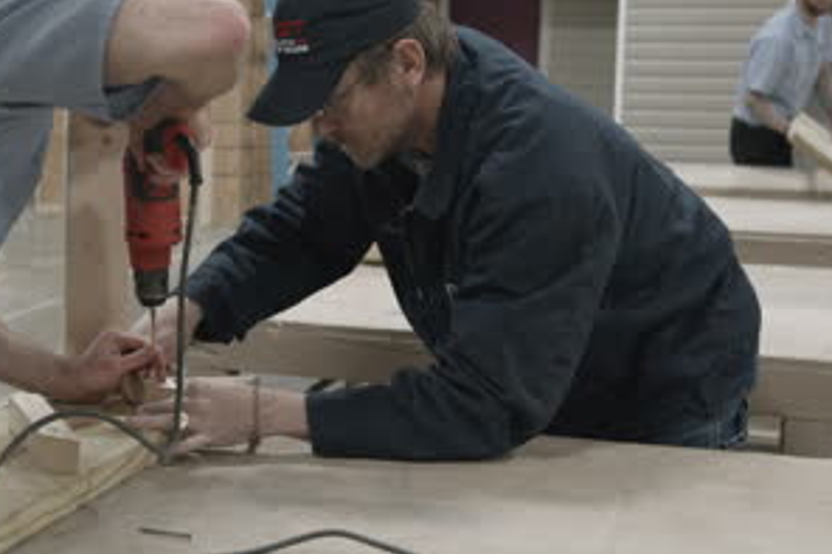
The camera's distance to the dark work jacket at (x=510, y=277) comes out to 9.0 feet.
The distance from the camera to the red power drill at (x=156, y=212) is 9.0 feet.
Point (x=352, y=88) has a depth from the camera of 9.3 feet.
The 3D distance between point (x=80, y=212) and the dark work jacket at (x=510, y=277) comes to 1.9 feet.
